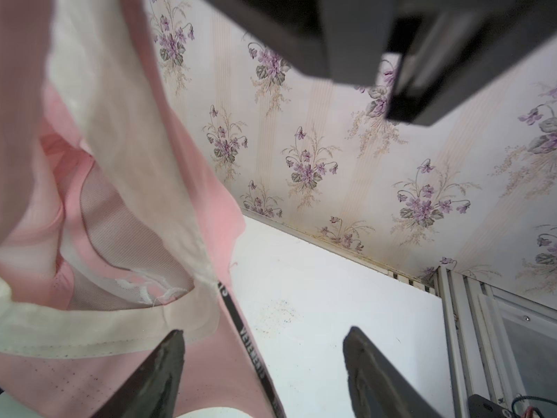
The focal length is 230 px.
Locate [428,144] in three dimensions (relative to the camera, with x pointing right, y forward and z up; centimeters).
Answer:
(25.1, 40.8, 10.2)

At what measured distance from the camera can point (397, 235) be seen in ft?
1.690

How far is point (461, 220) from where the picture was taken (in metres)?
0.450

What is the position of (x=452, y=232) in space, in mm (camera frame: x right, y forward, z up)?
(331, 467, -41)

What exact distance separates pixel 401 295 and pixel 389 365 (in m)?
0.428

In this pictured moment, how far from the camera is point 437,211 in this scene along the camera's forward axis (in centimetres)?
45.9

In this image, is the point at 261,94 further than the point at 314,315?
Yes

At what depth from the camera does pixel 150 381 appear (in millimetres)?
66

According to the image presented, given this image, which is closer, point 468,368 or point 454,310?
point 468,368

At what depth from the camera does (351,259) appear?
19.63 inches

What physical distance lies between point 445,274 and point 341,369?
30.7 centimetres

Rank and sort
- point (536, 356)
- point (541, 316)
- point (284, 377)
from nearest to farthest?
point (284, 377)
point (536, 356)
point (541, 316)

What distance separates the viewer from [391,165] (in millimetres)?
449

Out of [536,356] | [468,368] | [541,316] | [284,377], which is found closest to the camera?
[284,377]

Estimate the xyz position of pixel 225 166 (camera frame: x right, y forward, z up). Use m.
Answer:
(-0.139, 0.603, 0.104)

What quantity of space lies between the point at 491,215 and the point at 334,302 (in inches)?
12.08

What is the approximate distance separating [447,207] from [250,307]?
394 millimetres

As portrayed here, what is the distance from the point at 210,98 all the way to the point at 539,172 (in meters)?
0.592

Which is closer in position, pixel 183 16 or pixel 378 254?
pixel 183 16

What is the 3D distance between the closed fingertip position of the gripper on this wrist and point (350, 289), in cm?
38.0

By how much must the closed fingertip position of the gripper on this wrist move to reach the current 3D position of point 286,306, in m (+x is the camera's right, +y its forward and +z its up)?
(0.018, 0.302, -0.103)

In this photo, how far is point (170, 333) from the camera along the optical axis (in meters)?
0.086

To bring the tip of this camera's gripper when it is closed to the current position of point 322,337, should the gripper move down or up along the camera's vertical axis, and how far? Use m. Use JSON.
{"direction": "down", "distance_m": 0.136}

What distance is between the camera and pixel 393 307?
1.389ft

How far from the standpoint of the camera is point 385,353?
14.37 inches

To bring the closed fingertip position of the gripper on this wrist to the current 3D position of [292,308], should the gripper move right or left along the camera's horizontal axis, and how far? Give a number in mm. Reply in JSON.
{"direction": "right", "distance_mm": 27}

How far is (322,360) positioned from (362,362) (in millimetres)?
307
